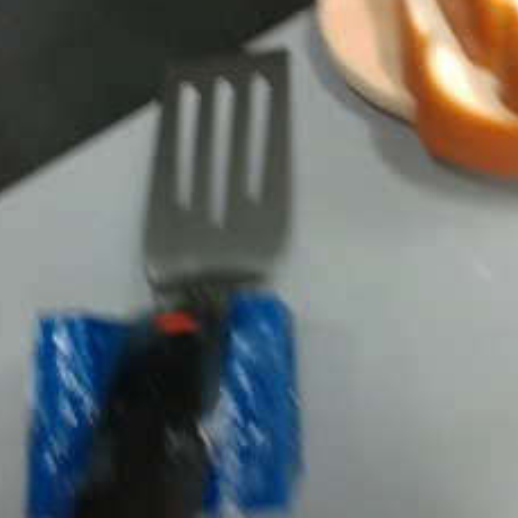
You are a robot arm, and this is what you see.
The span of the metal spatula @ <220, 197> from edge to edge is 4.1 centimeters.
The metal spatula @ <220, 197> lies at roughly 20.2 centimeters from the camera.
